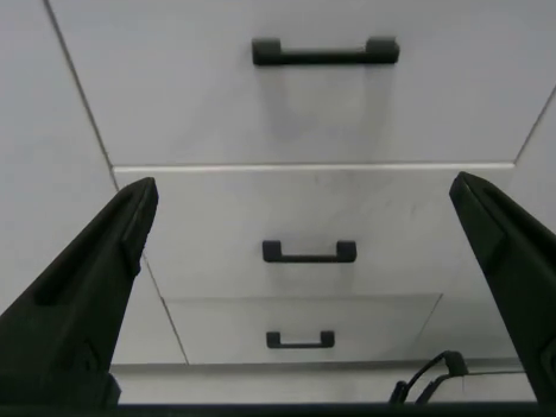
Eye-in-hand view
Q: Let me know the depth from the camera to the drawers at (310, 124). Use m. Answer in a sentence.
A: Relative to the camera, the drawers at (310, 124) sit at a depth of 0.33 meters.
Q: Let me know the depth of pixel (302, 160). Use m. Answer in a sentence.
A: Relative to the camera, pixel (302, 160) sits at a depth of 0.36 meters.
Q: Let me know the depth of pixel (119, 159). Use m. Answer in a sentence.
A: Relative to the camera, pixel (119, 159) sits at a depth of 0.36 meters.
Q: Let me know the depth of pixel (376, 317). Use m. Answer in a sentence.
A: Relative to the camera, pixel (376, 317) sits at a depth of 0.53 meters.
